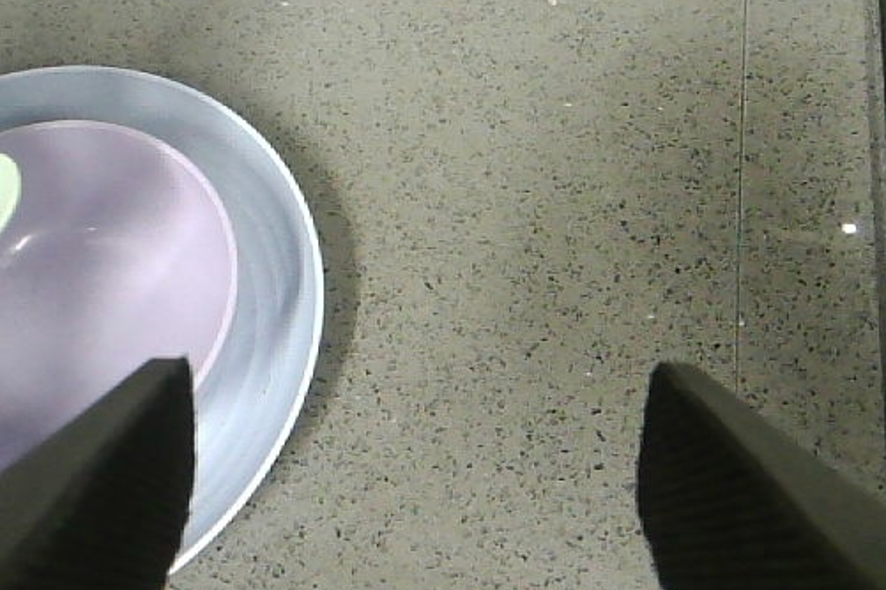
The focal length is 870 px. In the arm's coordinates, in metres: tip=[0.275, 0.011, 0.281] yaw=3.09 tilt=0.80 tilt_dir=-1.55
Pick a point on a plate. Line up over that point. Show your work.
Plate: pixel (250, 401)
Spot straight below the gripper: (448, 533)
Error right in the picture ≈ -0.073 m
Error up in the picture ≈ 0.044 m
Picture right, in the arm's axes = (cos(yaw), sin(yaw)) = (cos(3.09), sin(3.09)) = (-0.999, 0.052)
Picture up, in the arm's axes = (-sin(yaw), cos(yaw)) = (-0.052, -0.999)
Move = error right × picture right + error up × picture up = -0.073 × (-0.999, 0.052) + 0.044 × (-0.052, -0.999) = (0.071, -0.048) m
New position = tip + move = (0.275, 0.011) + (0.071, -0.048) = (0.346, -0.037) m
Length of the move = √(0.071² + (-0.048)²) = 0.086 m
Lined up before moving (within 0.02 m)? 0.086 ≥ 0.02, so no
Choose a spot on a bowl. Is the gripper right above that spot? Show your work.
Bowl: pixel (108, 276)
Spot straight below the gripper: (448, 533)
Error right in the picture ≈ -0.133 m
Error up in the picture ≈ 0.093 m
Picture right, in the arm's axes = (cos(yaw), sin(yaw)) = (cos(3.09), sin(3.09)) = (-0.999, 0.052)
Picture up, in the arm's axes = (-sin(yaw), cos(yaw)) = (-0.052, -0.999)
Move = error right × picture right + error up × picture up = -0.133 × (-0.999, 0.052) + 0.093 × (-0.052, -0.999) = (0.128, -0.100) m
New position = tip + move = (0.275, 0.011) + (0.128, -0.100) = (0.403, -0.089) m
Length of the move = √(0.128² + (-0.100)²) = 0.162 m
Lined up (within 0.02 m)? 0.162 ≥ 0.02, so no
